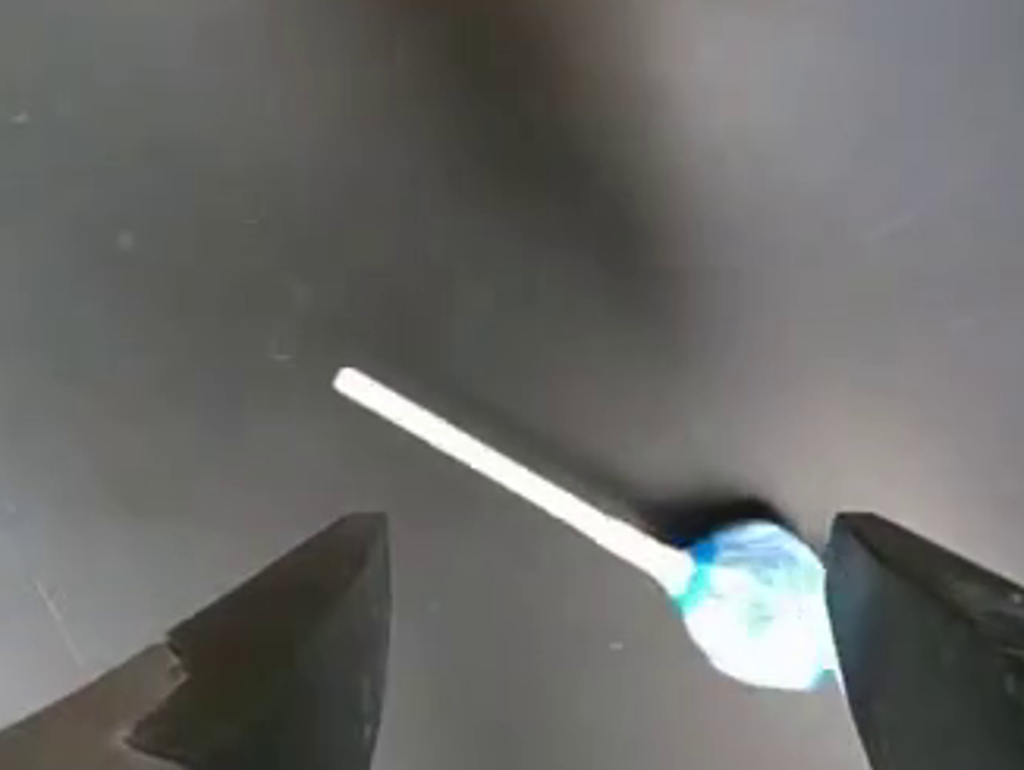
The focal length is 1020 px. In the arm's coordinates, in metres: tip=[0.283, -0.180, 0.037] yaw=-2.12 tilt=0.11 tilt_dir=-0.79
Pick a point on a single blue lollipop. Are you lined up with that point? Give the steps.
Single blue lollipop: at (749, 601)
Spot straight below the gripper: (581, 457)
Error right in the picture ≈ 0.023 m
Error up in the picture ≈ -0.019 m
Picture right, in the arm's axes = (cos(yaw), sin(yaw)) = (cos(-2.12), sin(-2.12)) = (-0.522, -0.853)
Picture up, in the arm's axes = (-sin(yaw), cos(yaw)) = (0.853, -0.522)
Move = error right · picture right + error up · picture up = 0.023 · (-0.522, -0.853) + (-0.019) · (0.853, -0.522) = (-0.028, -0.010) m
Target = tip + move = (0.283, -0.180) + (-0.028, -0.010) = (0.255, -0.190) m
Distance to move = √((-0.028)² + (-0.010)²) = 0.030 m
Lined up (within 0.02 m)? 0.030 ≥ 0.02, so no
